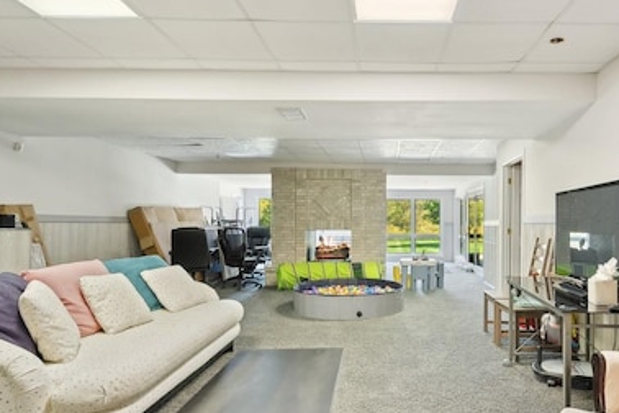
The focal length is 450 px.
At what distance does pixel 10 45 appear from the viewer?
149 inches

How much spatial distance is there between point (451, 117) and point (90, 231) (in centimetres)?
592

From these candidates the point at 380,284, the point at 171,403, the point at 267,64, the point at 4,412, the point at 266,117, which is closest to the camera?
the point at 4,412

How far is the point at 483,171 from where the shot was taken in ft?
28.2

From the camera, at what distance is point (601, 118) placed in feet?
10.9

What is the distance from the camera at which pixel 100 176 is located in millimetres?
7909

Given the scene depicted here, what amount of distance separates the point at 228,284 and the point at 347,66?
246 inches

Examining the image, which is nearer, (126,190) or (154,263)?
(154,263)

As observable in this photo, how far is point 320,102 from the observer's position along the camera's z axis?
3.97 m

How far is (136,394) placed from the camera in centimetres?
255

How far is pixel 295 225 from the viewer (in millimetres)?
9106

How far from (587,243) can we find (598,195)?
0.35m

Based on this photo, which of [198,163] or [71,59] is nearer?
[71,59]

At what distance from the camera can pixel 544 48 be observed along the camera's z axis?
3.07m

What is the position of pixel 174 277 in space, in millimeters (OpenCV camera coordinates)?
(-1154, 648, 4253)

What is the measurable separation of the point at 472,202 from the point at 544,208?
23.1ft

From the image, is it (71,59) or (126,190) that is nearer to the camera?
(71,59)

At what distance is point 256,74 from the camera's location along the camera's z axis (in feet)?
13.1

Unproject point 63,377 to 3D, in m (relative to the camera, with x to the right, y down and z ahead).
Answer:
(-1.18, 0.85, 2.42)

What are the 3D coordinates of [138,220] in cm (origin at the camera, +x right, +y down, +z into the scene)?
(-288, 27, 852)

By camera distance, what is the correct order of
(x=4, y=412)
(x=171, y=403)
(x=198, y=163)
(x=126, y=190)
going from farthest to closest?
(x=198, y=163)
(x=126, y=190)
(x=171, y=403)
(x=4, y=412)

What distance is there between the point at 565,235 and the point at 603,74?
4.52 feet

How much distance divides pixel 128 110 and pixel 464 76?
10.2ft
